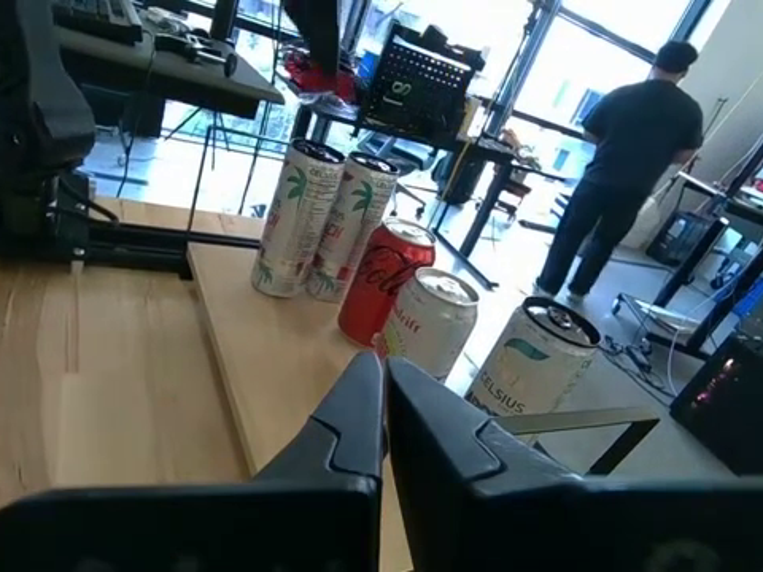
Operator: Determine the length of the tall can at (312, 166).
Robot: 15.9 cm
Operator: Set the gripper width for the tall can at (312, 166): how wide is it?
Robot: 5.4 cm
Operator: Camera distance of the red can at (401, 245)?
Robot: 46.3 cm
